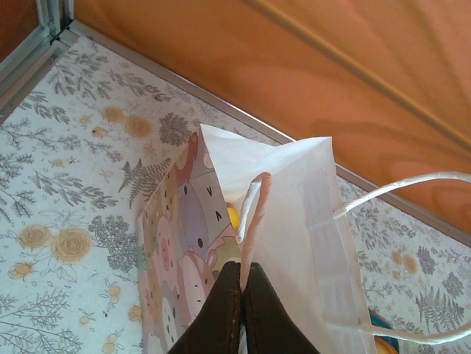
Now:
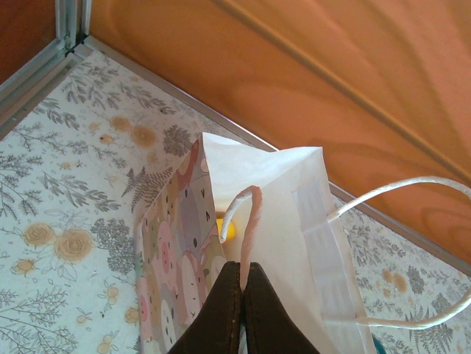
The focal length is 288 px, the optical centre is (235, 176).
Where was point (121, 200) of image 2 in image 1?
[118, 195]
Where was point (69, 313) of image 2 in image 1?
[71, 314]
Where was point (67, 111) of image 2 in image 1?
[55, 104]
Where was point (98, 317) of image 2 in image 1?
[101, 317]
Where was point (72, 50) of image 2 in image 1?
[57, 37]
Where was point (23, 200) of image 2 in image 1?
[15, 202]
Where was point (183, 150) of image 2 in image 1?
[181, 138]
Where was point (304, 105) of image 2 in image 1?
[307, 85]
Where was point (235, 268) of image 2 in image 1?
on the gripper
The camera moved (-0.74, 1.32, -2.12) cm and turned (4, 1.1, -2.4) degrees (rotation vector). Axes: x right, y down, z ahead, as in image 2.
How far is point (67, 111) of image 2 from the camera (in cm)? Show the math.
In image 1: (55, 104)
Lens distortion: small
Without the rotation = (55, 104) rotated by (-4, -1.1, 2.4) degrees = (53, 117)
Shift in x = 53 - 67 = -14 px
Pixels from centre = 53 - 235 = -182 px
Depth = (focal length * move right - pixels from centre * move ahead) / shift = (288 * (-0.74) - (-182) * (-2.12)) / (-14) = (-213.12 - 385.84) / (-14) = -598.96 / (-14) = 42.8 cm
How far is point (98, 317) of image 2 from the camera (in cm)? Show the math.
In image 1: (101, 317)
Lens distortion: small
Without the rotation = (101, 317) rotated by (-4, -1.1, 2.4) degrees = (83, 338)
Shift in y = 338 - 317 = 21 px
Pixels from centre = 338 - 176 = 162 px
Depth = (focal length * move down - pixels from centre * move ahead) / shift = (288 * 1.32 - 162 * (-2.12)) / 21 = (380.16 - (-343.44)) / 21 = 723.6 / 21 = 34.5 cm
